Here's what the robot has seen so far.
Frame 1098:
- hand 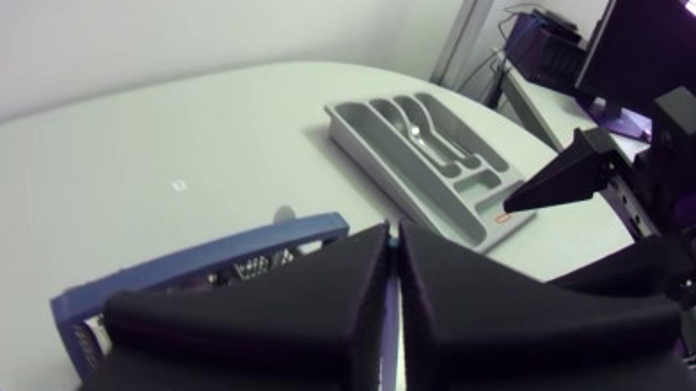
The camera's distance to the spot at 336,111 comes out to 70 centimetres.
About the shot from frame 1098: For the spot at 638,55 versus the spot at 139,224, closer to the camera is the spot at 139,224.
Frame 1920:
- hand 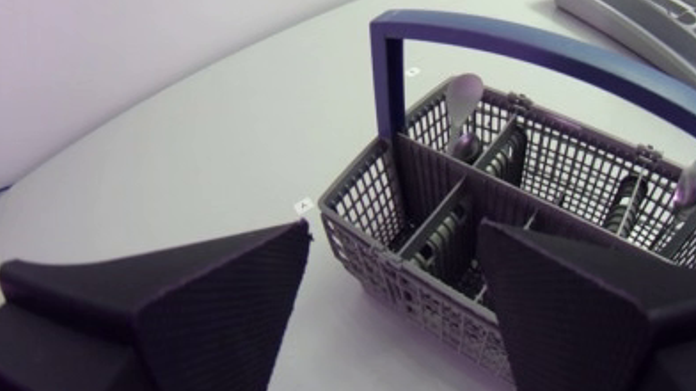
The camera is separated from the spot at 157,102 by 60 centimetres.
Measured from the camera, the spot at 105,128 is 58 centimetres away.
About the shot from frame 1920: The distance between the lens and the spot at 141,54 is 57 centimetres.
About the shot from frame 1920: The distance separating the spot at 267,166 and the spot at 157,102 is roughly 29 centimetres.
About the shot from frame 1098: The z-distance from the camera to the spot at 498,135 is 91 centimetres.
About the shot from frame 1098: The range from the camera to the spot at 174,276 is 21 centimetres.
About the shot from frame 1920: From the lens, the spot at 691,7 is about 46 centimetres away.
